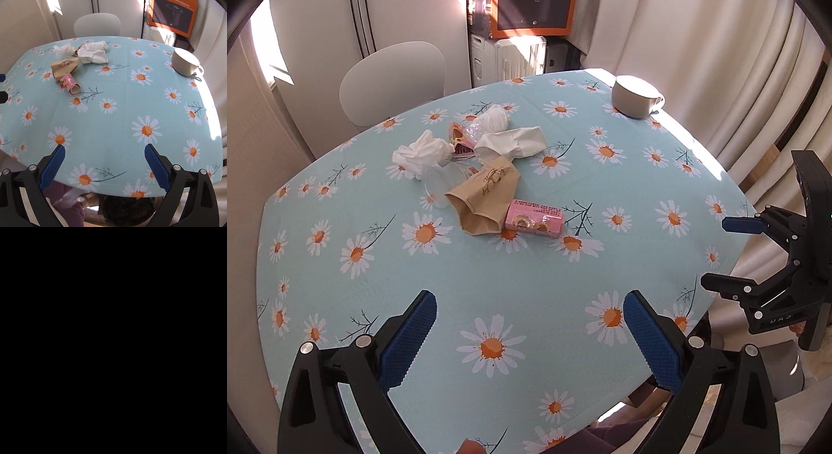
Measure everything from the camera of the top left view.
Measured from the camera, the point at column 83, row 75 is 29 cm away.
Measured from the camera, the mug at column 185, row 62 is 25 cm away.
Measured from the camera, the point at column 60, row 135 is 21 cm away.
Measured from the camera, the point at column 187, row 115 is 23 cm away.
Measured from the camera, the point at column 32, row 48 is 51 cm away.
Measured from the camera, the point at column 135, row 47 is 38 cm away.
